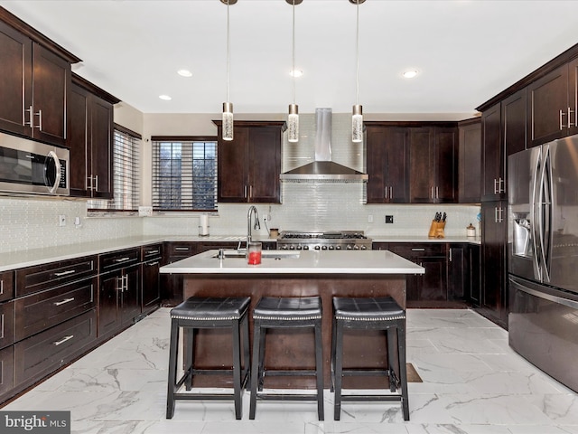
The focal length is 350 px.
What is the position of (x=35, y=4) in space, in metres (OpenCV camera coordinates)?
(-1.73, -1.46, 2.38)

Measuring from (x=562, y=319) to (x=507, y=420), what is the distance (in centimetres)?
89

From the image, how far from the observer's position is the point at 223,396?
206cm

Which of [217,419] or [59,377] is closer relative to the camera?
[217,419]

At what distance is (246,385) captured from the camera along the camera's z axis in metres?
2.42

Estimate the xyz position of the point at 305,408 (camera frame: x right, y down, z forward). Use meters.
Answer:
(0.11, 1.24, 2.26)

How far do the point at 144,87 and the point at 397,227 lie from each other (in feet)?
12.5

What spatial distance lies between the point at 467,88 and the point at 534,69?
0.65 m

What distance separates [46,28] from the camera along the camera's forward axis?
2717mm

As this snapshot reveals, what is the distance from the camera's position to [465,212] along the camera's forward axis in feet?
16.6

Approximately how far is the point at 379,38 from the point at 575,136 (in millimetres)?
1589

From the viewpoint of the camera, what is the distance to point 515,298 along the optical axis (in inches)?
123

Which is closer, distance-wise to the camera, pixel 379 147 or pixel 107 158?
pixel 107 158

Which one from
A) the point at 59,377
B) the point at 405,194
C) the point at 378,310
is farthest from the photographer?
the point at 405,194

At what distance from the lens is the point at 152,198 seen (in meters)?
5.16

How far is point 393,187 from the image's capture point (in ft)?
15.7

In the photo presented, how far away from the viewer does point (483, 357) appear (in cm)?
307

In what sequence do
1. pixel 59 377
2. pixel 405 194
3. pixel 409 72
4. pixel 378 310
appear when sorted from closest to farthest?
1. pixel 378 310
2. pixel 59 377
3. pixel 409 72
4. pixel 405 194

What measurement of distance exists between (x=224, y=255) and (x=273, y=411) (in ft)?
3.90

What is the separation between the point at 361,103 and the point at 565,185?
2.57 meters

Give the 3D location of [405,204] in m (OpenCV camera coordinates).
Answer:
(1.63, -0.17, 4.87)

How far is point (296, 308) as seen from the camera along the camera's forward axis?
6.93 ft

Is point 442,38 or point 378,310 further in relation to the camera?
point 442,38
